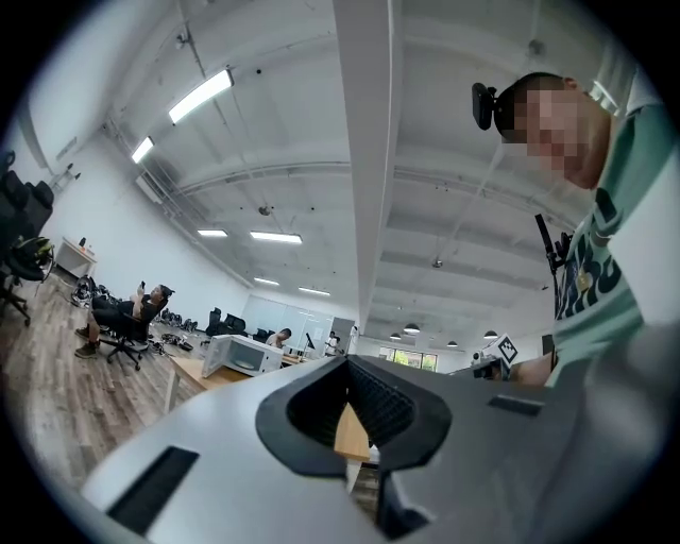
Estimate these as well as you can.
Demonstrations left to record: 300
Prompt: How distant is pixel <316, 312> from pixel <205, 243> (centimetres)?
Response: about 477 centimetres

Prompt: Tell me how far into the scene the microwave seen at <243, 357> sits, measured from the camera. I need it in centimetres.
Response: about 117 centimetres

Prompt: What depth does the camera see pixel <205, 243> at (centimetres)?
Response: about 442 centimetres

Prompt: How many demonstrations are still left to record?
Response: 300 demonstrations

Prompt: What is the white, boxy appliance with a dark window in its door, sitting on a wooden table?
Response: Microwave

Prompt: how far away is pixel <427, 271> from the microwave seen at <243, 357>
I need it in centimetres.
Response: about 450 centimetres

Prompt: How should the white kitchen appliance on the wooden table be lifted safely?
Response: With both hands, from underneath

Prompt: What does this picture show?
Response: A fisheye view from a gripper in a bright, open office with a wooden floor, where a person in a green shirt stands close by on the right and others sit farther back.

